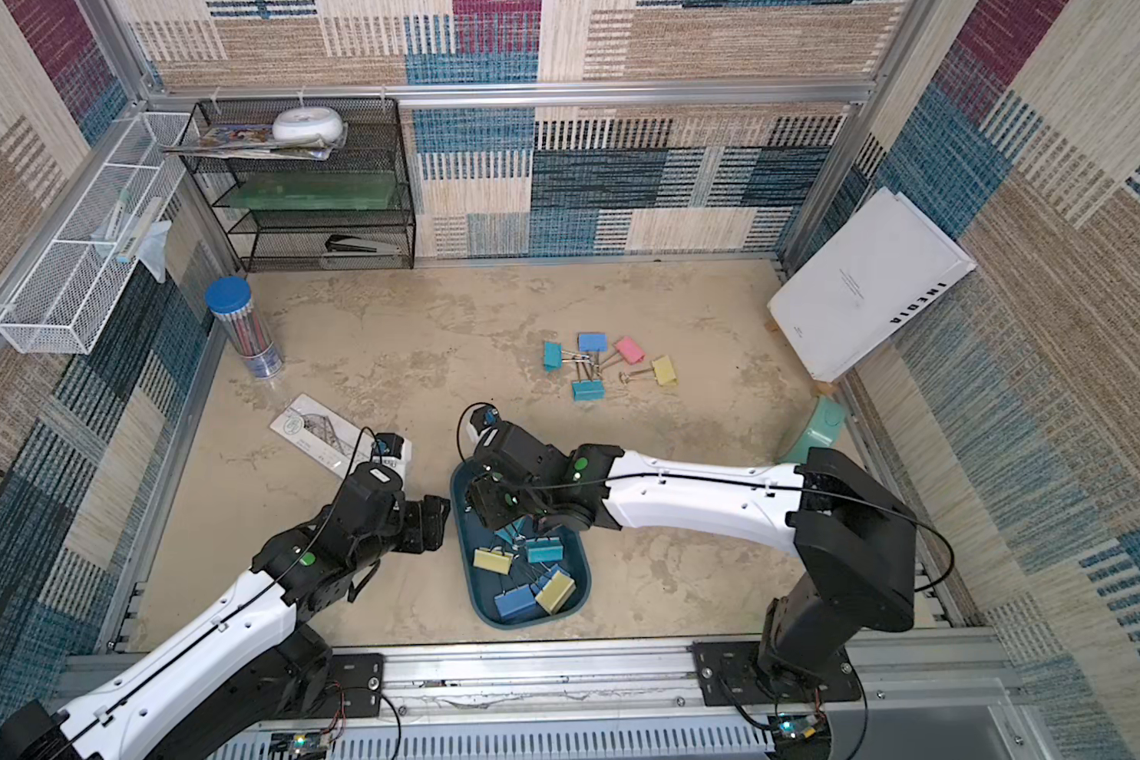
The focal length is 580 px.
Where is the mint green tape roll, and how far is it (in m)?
(828, 415), 0.849 m
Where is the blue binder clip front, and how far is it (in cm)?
(513, 602), 80.3 cm
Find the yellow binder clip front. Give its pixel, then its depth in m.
(553, 596), 0.789 m
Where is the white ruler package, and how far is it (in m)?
(331, 437), 0.975 m
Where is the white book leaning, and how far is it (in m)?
(874, 275), 0.923 m
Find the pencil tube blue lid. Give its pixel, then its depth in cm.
(229, 300), 90.8 cm
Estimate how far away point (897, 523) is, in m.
0.480
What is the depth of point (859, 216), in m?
0.934
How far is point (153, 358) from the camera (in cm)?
98.7
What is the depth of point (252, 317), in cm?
94.6
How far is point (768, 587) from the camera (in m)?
0.830
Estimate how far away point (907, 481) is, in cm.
94.2
